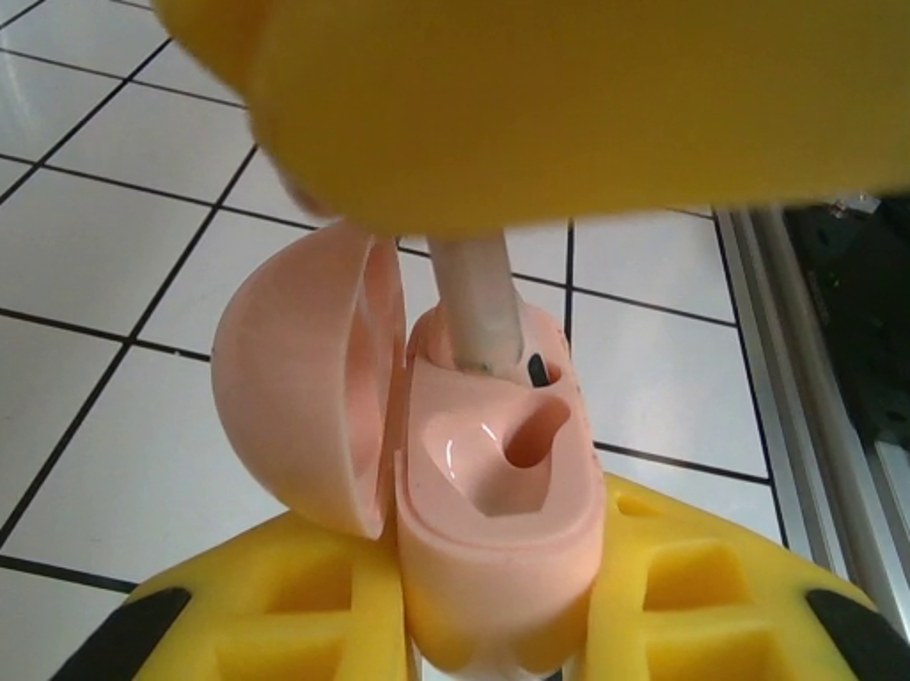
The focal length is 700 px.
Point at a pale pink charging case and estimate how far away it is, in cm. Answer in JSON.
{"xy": [345, 422], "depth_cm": 6.0}
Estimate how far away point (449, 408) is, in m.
0.076
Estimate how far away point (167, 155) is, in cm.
40.8
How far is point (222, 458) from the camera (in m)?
0.279
